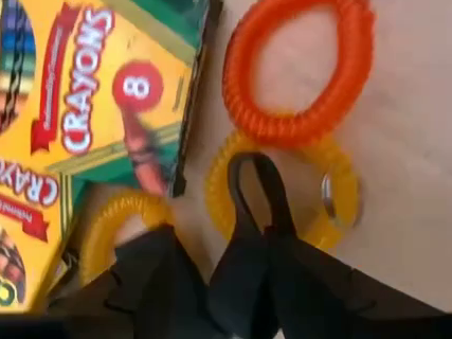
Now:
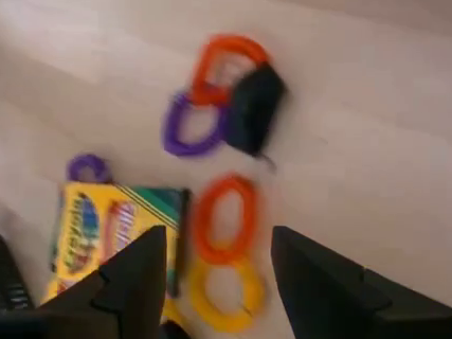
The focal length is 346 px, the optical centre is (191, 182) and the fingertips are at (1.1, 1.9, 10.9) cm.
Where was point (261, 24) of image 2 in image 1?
out of view
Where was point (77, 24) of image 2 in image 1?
out of view
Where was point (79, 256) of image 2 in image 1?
out of view
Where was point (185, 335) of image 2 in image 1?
[187, 256]
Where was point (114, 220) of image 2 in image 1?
[66, 42]
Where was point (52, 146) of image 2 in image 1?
out of view
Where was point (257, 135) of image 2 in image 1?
out of view
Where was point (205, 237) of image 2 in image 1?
[249, 88]
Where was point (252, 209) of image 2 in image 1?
[364, 37]
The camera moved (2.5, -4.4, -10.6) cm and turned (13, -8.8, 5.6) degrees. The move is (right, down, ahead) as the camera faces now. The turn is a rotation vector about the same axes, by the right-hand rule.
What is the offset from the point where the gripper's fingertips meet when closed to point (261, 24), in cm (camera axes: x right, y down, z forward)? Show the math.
Match in image 1: out of view, so can't triangulate
Depth by eye ≈ 21.8 cm
Right of the camera = (x − centre x) × depth / focal length = (261 − 191) × 21.8 / 346 = 4.4 cm
Down from the camera = (y − centre y) × depth / focal length = (24 − 182) × 21.8 / 346 = -10.0 cm
Offset = (right, down, depth) − fingertips = (4.4, -10.0, 21.8) − (1.1, 1.9, 10.9) = (3.3, -11.9, 10.9) cm
Between the fingers? no
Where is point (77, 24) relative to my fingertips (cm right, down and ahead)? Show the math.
Match in image 1: out of view, so can't triangulate
Depth by eye ≈ 29.8 cm
Right of the camera = (x − centre x) × depth / focal length = (77 − 191) × 29.8 / 346 = -9.8 cm
Down from the camera = (y − centre y) × depth / focal length = (24 − 182) × 29.8 / 346 = -13.6 cm
Offset = (right, down, depth) − fingertips = (-9.8, -13.6, 29.8) − (1.1, 1.9, 10.9) = (-10.9, -15.5, 18.9) cm
Between the fingers? no
